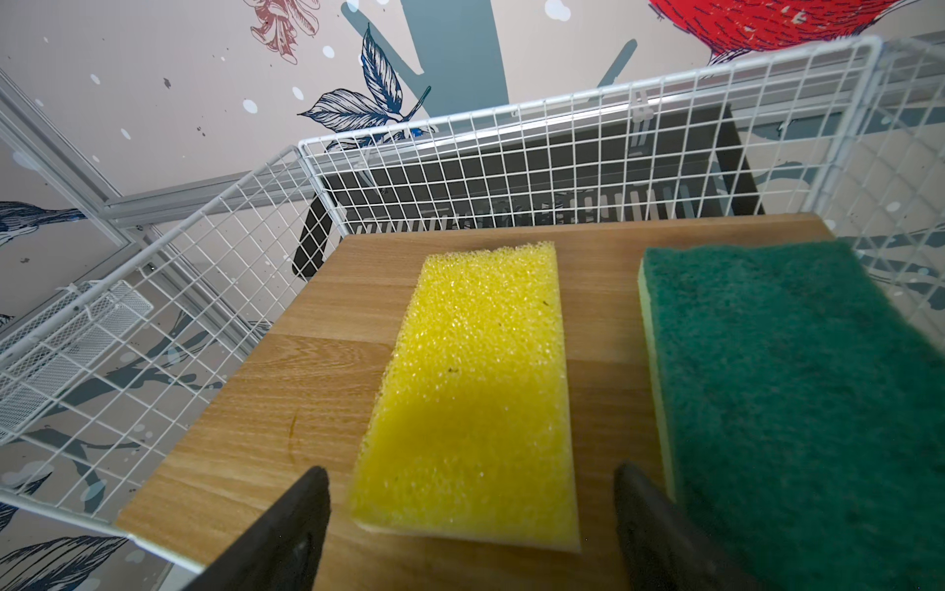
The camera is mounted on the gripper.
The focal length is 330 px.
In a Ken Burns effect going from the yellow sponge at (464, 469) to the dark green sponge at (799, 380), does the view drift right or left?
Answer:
Right
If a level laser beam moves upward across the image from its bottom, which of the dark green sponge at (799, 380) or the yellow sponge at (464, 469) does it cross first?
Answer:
The yellow sponge
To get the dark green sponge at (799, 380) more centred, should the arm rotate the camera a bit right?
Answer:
Yes
